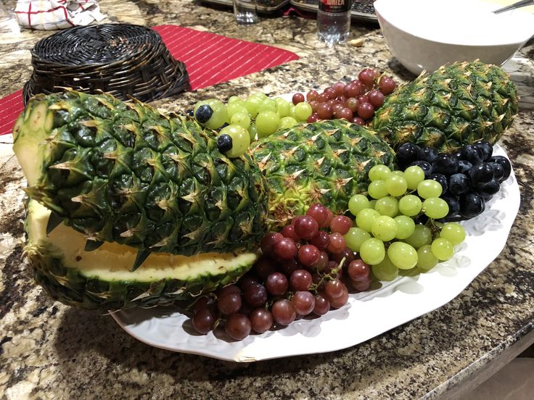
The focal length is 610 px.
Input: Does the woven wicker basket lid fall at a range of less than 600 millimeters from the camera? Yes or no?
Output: no
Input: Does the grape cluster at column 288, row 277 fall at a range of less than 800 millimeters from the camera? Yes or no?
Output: yes
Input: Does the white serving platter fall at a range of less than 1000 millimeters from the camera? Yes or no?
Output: yes
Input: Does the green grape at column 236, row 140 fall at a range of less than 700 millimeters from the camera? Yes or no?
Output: yes
